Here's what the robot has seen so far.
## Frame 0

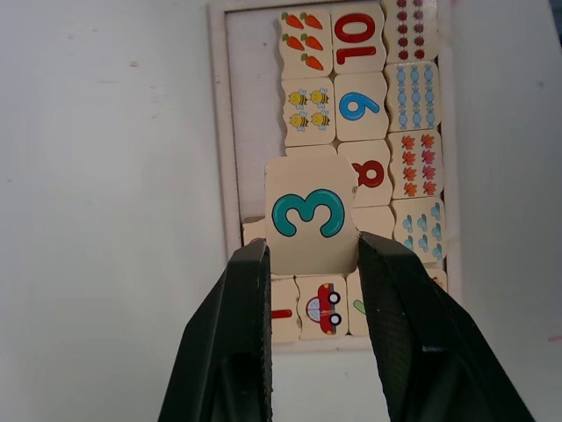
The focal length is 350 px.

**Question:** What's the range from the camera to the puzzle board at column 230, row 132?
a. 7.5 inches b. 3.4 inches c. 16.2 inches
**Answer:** a. 7.5 inches

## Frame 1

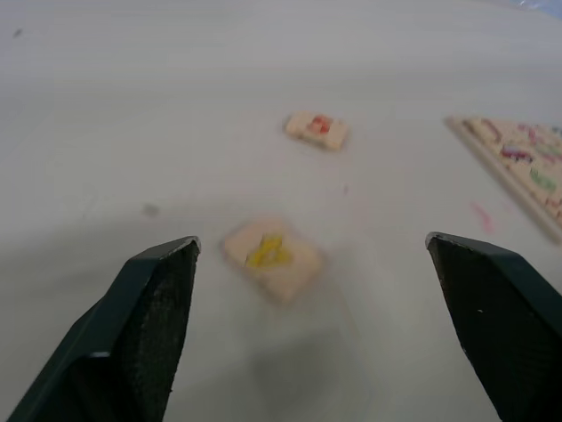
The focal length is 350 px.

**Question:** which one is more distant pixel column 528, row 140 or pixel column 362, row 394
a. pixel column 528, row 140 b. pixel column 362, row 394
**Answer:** a. pixel column 528, row 140

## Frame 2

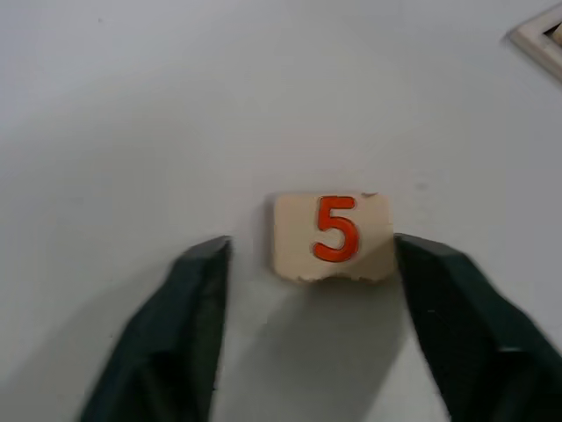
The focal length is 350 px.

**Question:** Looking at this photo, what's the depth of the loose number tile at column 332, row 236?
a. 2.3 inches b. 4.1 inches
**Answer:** b. 4.1 inches

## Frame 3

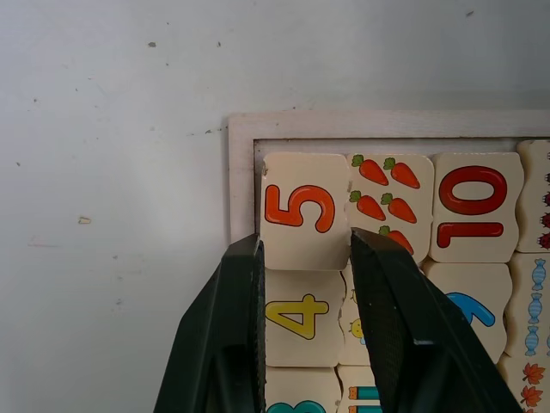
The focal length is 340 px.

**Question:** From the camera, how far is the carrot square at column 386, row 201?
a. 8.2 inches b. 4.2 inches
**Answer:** b. 4.2 inches

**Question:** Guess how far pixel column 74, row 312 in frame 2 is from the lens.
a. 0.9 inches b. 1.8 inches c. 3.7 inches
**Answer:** c. 3.7 inches

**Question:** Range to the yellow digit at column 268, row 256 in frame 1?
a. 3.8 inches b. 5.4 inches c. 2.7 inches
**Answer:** b. 5.4 inches

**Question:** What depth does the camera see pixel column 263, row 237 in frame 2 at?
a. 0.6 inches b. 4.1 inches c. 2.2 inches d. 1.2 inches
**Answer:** b. 4.1 inches

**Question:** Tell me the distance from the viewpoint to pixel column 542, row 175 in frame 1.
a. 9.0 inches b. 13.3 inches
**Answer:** a. 9.0 inches

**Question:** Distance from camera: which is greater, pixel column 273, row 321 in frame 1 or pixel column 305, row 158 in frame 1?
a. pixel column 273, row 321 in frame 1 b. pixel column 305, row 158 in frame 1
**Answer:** b. pixel column 305, row 158 in frame 1

